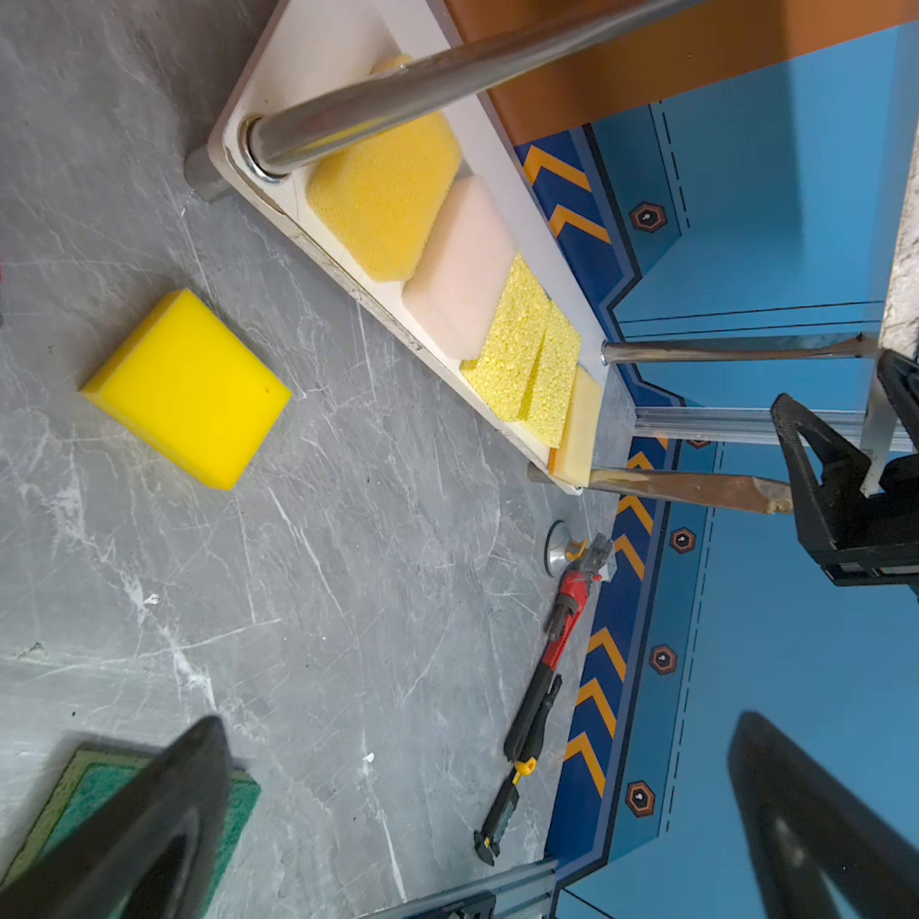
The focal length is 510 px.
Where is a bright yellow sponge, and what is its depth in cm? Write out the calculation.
Pixel: (548, 394)
Edge pixels: (538, 438), (564, 316)
Size in the image = sqrt((564 - 538)^2 + (438 - 316)^2) = 125 px
True size: about 12.4 cm
Distance from the camera = focal length * true size / size in the image = 510 * 12.4 / 125 = 50.6 cm
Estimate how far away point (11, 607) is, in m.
0.247
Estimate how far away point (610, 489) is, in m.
0.598
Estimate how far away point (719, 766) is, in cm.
76.9
